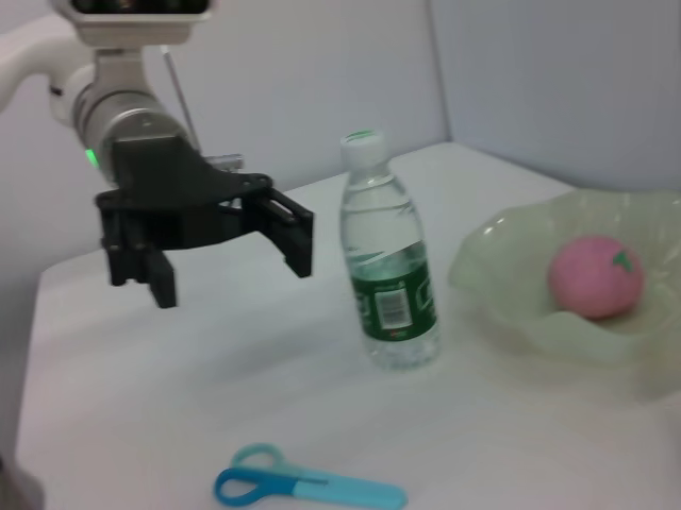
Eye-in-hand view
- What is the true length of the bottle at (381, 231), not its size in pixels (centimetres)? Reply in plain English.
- In real life, the bottle at (381, 231) is about 18.0 cm long.
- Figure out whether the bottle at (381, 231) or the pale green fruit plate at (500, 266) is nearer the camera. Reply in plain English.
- Comparing the pale green fruit plate at (500, 266) and the bottle at (381, 231), the smaller distance from the camera belongs to the bottle.
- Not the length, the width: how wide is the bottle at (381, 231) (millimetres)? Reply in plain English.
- Side to side, the width of the bottle at (381, 231) is about 57 mm.
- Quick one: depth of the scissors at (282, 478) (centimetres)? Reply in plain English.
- The scissors at (282, 478) appears at a camera distance of 40.5 cm.
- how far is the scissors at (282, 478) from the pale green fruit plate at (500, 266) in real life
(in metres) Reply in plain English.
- The direct distance between the pale green fruit plate at (500, 266) and the scissors at (282, 478) works out to 0.254 m.
